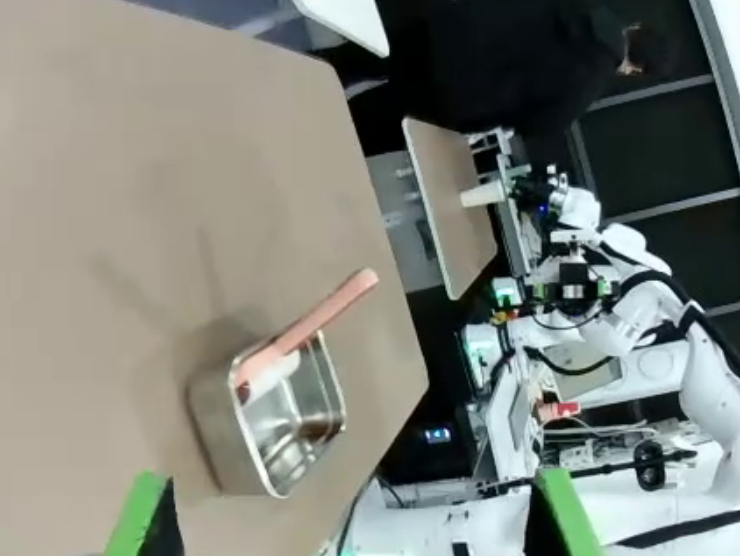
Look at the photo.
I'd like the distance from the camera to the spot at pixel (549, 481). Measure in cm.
about 12.8 centimetres
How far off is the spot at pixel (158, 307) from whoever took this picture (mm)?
about 499 millimetres
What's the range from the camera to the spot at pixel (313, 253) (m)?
about 0.797 metres
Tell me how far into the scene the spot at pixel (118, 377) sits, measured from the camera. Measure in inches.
about 17.1 inches
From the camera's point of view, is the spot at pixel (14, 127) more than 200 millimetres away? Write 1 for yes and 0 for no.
1
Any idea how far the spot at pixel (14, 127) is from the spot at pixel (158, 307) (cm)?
about 18.7 centimetres
